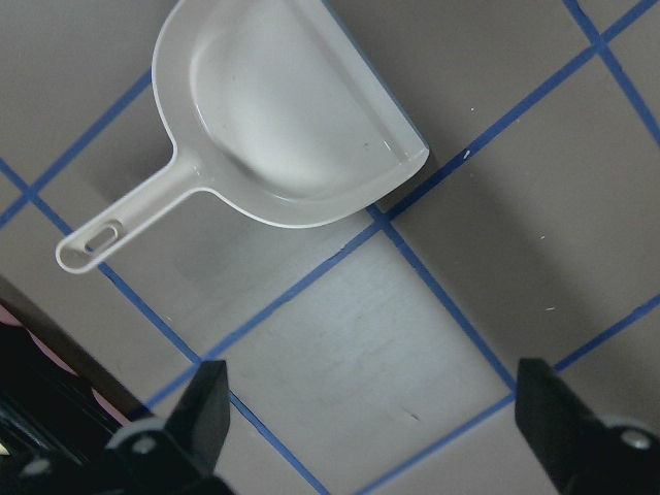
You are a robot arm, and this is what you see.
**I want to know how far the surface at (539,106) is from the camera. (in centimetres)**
I'd say 42.9 centimetres.

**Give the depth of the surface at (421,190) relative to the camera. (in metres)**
It's roughly 0.450 metres from the lens.

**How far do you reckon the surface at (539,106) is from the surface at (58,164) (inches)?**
Just about 17.5 inches.

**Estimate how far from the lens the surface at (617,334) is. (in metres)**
Around 0.486 metres.

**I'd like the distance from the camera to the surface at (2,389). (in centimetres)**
Maybe 43.3 centimetres.

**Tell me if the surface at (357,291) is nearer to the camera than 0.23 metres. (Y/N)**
N

